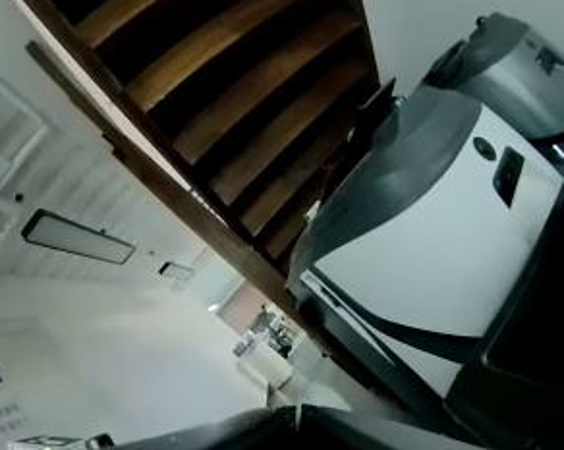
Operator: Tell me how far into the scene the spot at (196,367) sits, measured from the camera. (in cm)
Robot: Maybe 294.9 cm.
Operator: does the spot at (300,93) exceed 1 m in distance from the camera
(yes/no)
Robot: yes
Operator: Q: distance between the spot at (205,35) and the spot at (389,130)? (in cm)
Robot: That's roughly 93.1 cm.
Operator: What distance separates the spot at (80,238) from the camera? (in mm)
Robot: I'd estimate 1788 mm.
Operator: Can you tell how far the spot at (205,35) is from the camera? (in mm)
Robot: Around 1036 mm.
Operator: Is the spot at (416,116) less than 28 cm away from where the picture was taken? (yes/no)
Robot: no
